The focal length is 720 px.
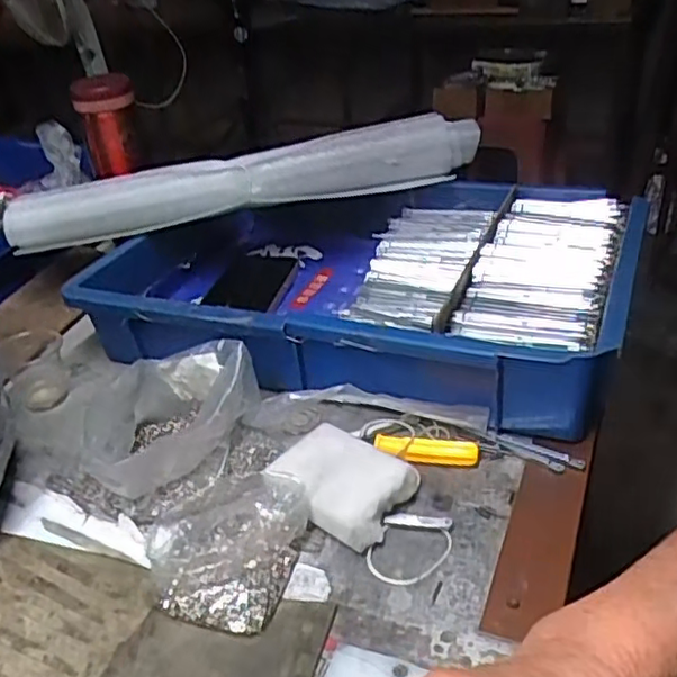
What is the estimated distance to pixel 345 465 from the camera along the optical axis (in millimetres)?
450

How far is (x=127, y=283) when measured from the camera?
63.4cm

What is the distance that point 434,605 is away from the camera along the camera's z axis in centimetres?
38.6

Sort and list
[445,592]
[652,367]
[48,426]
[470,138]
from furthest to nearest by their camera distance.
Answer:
1. [652,367]
2. [470,138]
3. [48,426]
4. [445,592]

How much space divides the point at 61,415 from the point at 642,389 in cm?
120.1

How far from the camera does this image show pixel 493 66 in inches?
61.90

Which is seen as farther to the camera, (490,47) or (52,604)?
(490,47)

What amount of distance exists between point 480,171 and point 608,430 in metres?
0.722

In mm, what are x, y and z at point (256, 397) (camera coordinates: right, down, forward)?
(-57, 41, 501)

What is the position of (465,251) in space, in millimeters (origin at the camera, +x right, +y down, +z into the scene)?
(113, -78, 640)

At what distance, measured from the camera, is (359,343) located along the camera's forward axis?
0.480 metres

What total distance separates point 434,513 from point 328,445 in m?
0.079

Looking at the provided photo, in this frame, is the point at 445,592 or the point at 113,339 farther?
the point at 113,339

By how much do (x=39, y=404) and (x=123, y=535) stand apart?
0.177 metres

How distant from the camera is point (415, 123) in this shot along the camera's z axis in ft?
2.154

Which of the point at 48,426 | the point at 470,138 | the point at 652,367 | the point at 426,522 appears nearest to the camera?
the point at 426,522

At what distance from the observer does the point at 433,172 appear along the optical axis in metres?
0.666

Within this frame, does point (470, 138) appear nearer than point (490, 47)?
Yes

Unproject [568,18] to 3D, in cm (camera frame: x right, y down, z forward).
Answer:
(50.4, -70.0, 157.7)

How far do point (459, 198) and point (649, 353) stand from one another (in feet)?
3.332

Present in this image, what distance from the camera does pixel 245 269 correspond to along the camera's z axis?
0.728 meters

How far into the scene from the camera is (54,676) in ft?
1.216

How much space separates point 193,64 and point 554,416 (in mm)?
1685
